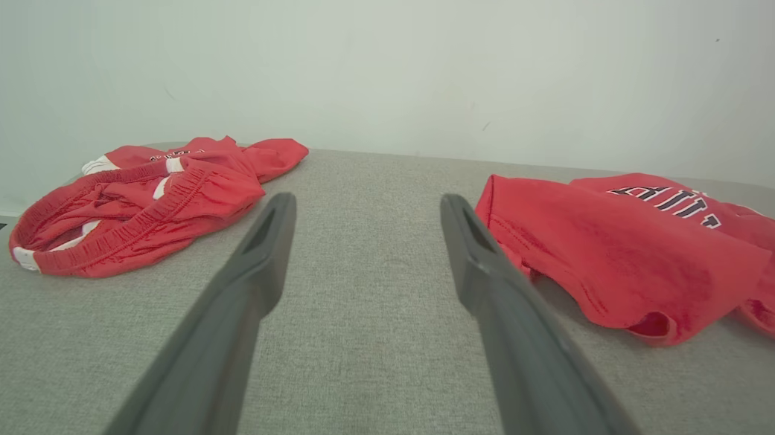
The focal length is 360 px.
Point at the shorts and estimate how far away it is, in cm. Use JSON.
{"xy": [146, 201], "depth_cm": 30.9}
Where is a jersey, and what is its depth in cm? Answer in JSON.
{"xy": [622, 245], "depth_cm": 27.2}
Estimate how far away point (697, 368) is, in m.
0.229
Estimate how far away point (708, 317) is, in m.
0.238
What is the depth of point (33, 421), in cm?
18.5
